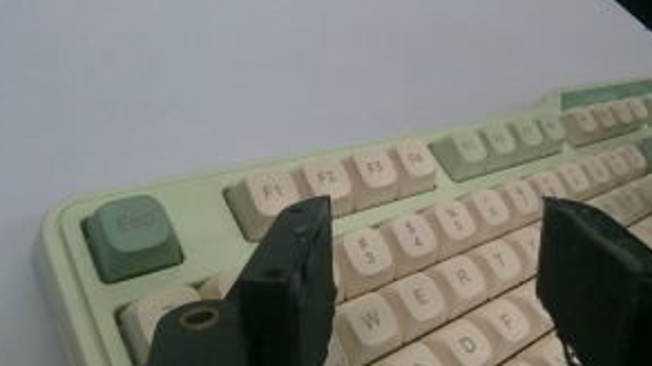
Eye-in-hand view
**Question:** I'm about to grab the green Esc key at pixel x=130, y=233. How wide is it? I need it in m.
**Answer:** 0.020

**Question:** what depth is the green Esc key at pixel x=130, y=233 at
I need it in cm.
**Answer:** 11.7

